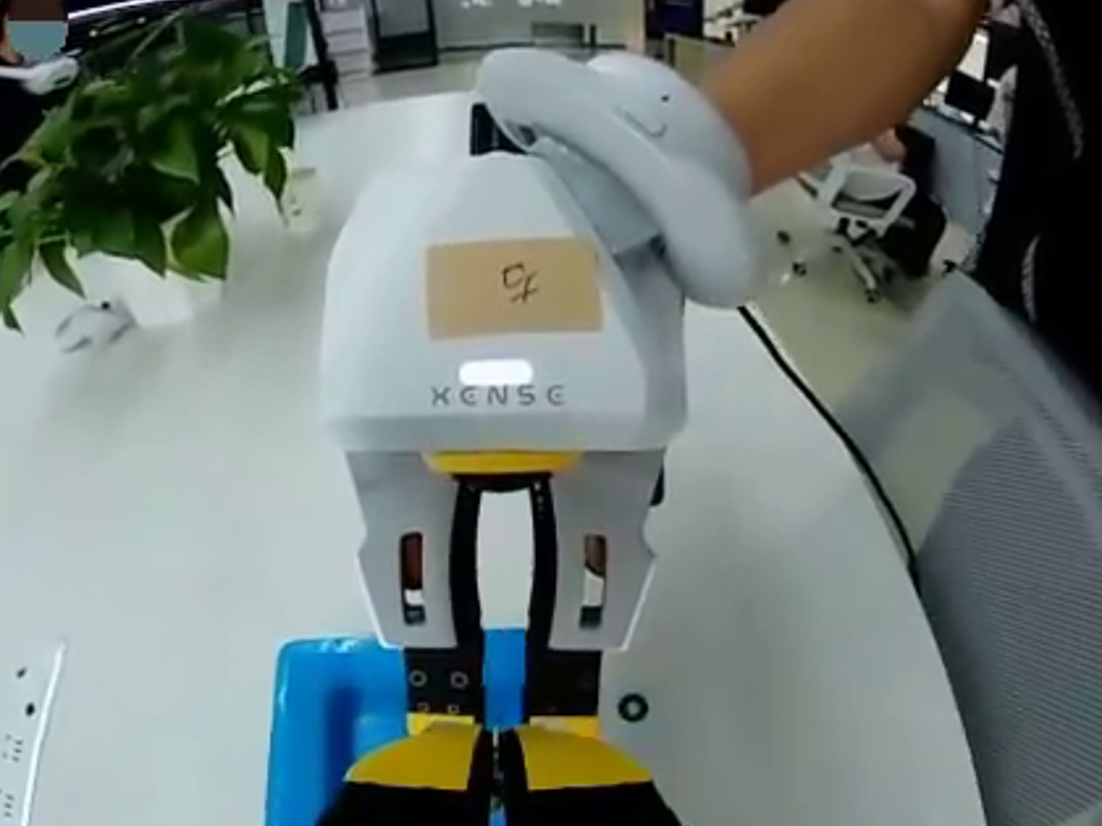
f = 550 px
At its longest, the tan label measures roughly 2.6 centimetres.
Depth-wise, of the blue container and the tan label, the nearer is the tan label.
